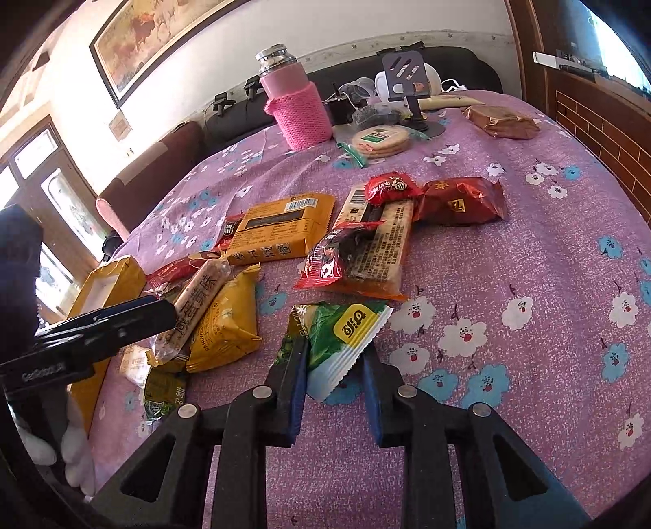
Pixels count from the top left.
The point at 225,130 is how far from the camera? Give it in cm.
The point at 225,130 appears at a camera distance of 129.7 centimeters.
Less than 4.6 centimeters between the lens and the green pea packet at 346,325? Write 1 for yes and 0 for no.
0
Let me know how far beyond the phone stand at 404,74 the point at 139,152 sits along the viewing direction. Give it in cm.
The front-to-back separation from the phone stand at 404,74 back to the point at 139,152 is 144.7 centimeters.
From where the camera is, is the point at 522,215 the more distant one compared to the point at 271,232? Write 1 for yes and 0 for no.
0
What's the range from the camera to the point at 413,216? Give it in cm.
From the viewpoint of this photo, the point at 413,216 is 16.8 centimeters away.
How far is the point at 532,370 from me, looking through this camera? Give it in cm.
The estimated depth of the point at 532,370 from the camera is 9.0 centimeters.
